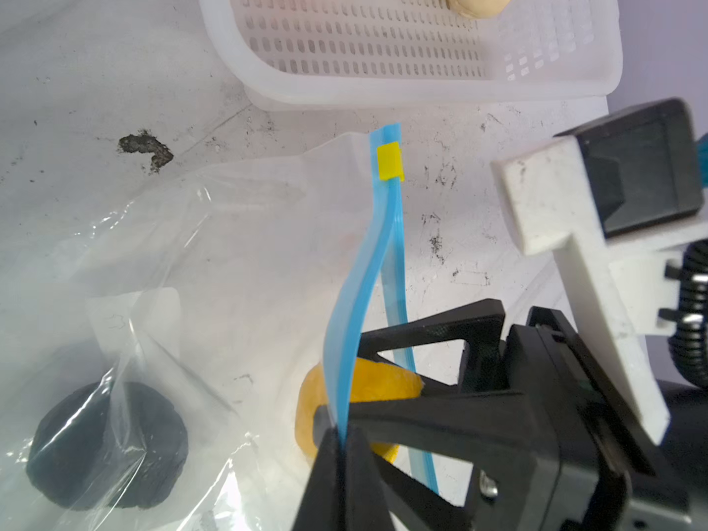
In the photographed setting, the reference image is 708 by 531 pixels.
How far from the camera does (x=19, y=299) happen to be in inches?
7.55

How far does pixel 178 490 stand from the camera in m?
0.23

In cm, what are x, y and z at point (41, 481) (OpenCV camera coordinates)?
(-17.5, 11.3, 18.4)

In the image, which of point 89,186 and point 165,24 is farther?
point 165,24

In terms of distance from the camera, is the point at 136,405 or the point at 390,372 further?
the point at 136,405

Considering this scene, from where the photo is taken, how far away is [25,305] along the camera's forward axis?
0.19 metres

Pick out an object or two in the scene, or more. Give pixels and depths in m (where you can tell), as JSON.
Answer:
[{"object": "zipper", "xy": [362, 274]}, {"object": "zip-top bag", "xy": [187, 254], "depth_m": 0.232}]

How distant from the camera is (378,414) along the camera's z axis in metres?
0.12

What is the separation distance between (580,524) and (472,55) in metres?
0.39

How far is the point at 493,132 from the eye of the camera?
374 mm

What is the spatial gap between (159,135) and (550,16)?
0.36 meters

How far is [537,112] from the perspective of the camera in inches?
16.12

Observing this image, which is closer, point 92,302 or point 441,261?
point 92,302

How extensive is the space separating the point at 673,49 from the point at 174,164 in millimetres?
641

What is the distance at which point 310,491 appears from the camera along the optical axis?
72mm

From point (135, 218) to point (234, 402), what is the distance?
5.44 inches

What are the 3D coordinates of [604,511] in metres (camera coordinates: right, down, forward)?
(0.067, 0.062, 0.093)

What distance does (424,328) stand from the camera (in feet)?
0.54
